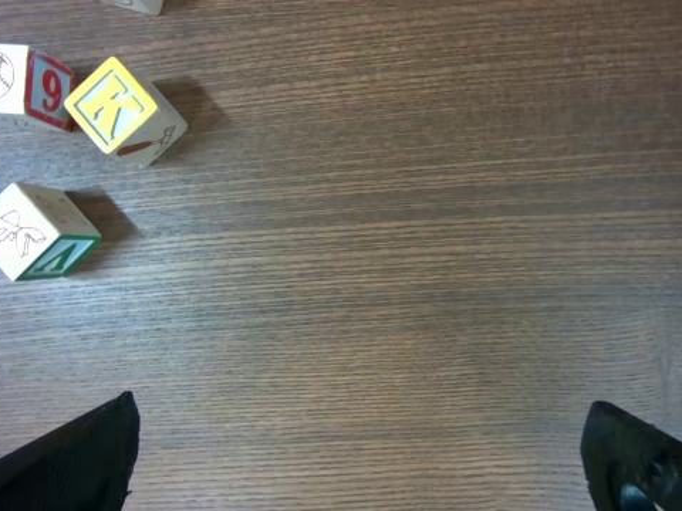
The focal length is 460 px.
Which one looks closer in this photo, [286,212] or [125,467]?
[125,467]

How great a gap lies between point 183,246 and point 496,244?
145mm

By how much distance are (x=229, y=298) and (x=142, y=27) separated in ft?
0.45

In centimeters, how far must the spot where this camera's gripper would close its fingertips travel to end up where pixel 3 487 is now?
5.8

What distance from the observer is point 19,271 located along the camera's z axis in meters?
0.20

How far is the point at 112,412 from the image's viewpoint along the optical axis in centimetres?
8.8

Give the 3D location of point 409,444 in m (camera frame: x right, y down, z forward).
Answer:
(0.032, 0.087, 0.210)

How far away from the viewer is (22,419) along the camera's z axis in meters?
0.23

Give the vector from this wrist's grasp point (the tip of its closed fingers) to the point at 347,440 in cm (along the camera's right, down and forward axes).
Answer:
(-0.1, 5.1, 11.8)

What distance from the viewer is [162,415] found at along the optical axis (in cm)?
22.1

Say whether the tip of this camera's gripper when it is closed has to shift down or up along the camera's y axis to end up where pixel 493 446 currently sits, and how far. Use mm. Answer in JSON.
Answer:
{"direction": "down", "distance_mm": 53}

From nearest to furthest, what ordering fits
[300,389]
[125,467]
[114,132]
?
1. [125,467]
2. [114,132]
3. [300,389]

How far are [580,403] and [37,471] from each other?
20.6cm

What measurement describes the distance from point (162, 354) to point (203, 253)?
5.2cm

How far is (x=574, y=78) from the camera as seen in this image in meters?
0.20

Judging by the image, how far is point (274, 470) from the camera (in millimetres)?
216

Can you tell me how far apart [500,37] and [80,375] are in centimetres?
25.4

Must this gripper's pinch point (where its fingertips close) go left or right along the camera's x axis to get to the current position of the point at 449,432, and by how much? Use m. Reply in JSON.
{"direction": "right", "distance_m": 0.046}

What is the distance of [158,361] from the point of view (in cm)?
22.2

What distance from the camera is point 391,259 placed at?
0.21m

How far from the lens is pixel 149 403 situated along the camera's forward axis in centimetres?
22.2

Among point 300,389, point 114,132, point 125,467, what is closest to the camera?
point 125,467

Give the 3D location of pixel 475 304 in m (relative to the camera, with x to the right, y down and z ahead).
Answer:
(0.061, 0.022, 0.207)

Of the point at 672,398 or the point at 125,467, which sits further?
the point at 672,398

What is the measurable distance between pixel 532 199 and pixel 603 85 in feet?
0.20

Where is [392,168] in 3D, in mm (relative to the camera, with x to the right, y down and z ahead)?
(24, -40, 211)

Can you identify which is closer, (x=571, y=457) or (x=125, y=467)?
(x=125, y=467)
